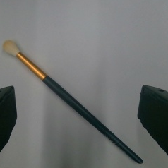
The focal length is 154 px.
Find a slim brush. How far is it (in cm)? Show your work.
Location: (70, 99)
Edges: (4, 42), (140, 158)
Apparent size = sqrt((140 - 4)^2 + (158 - 42)^2) = 179 px
Real size: about 16.3 cm
Distance from the camera = focal length * real size / apparent size = 154 * 16.3 / 179 = 14.0 cm
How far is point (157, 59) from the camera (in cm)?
14.4
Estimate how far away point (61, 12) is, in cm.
15.6
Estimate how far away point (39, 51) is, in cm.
15.1
